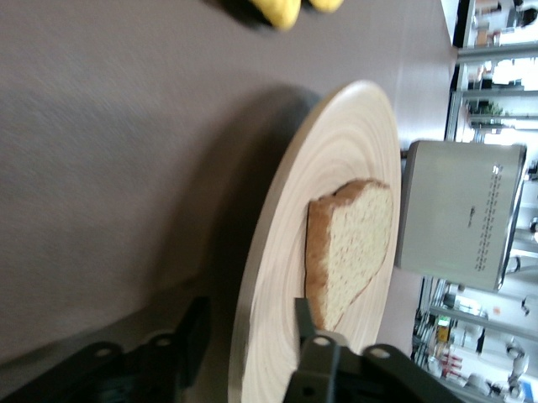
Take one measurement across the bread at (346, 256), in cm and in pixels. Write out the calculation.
Actual span ≈ 11.0 cm
Opposite edges: (343, 314), (352, 181)
Span in pixels = √((352 − 343)² + (314 − 181)²) = 133 px
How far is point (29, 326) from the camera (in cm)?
10.4
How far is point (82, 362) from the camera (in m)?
0.105
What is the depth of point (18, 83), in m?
0.092
